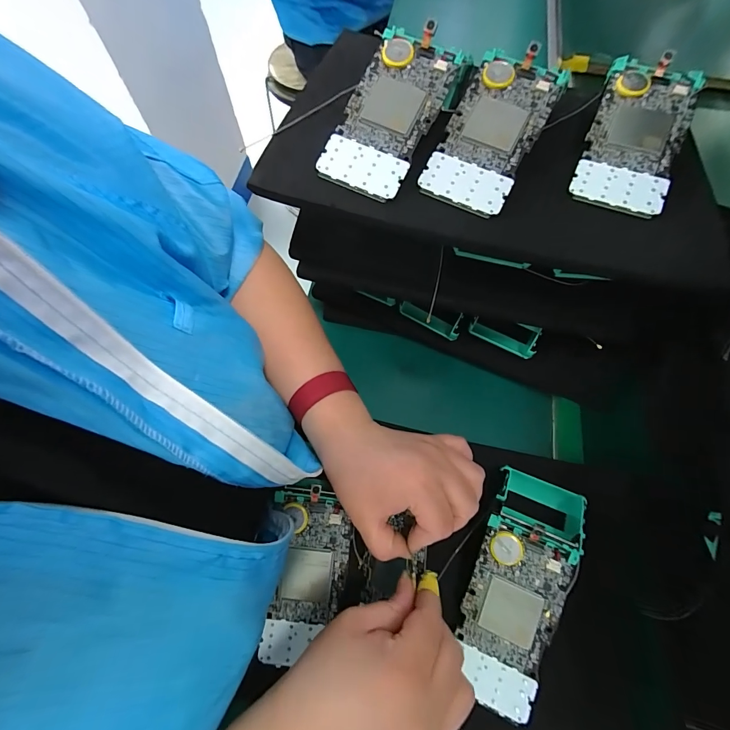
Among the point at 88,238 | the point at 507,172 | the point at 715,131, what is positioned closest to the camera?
the point at 88,238

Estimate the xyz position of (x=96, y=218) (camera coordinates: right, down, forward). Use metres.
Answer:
(-0.133, -0.073, 0.180)

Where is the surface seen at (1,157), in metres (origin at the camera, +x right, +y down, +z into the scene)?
(-0.149, -0.085, 0.149)

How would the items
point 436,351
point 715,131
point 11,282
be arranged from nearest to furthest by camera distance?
point 11,282 → point 436,351 → point 715,131

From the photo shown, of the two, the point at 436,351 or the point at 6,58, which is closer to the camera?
the point at 6,58

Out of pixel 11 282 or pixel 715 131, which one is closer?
pixel 11 282

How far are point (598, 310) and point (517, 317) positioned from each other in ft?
0.22

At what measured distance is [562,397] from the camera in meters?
0.38

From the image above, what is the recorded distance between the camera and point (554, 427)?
15.15 inches

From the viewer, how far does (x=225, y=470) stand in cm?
21.1

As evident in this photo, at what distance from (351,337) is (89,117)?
0.29 m

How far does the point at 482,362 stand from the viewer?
40.6cm

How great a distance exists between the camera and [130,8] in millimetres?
1151

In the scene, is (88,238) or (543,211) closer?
(88,238)

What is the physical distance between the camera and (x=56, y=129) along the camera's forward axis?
0.17 metres

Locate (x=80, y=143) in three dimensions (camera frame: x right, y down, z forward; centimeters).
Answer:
(-14.1, -11.0, 17.9)

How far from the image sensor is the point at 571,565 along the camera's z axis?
27.9 cm

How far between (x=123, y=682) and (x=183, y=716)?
0.04 meters

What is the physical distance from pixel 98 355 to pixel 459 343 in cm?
32.7

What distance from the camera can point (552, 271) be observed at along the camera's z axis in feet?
1.06

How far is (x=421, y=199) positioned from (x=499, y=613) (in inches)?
12.99

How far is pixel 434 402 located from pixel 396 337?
0.09m

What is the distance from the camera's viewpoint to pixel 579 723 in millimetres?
279
